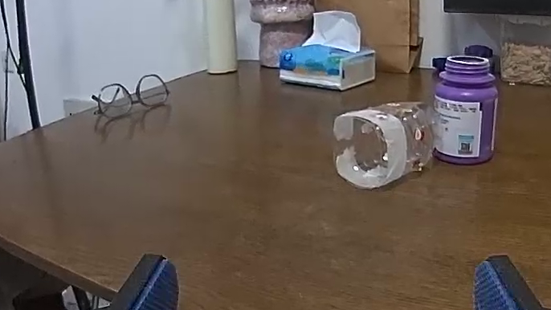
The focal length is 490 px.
**Question:** After spinning the image half a turn, is the purple jar on the right-hand side?
**Answer:** no

**Question:** Suppose two grippers wait at opposite side edges of the image. Which one, right or left, has the longer reach to the purple jar?
**Answer:** left

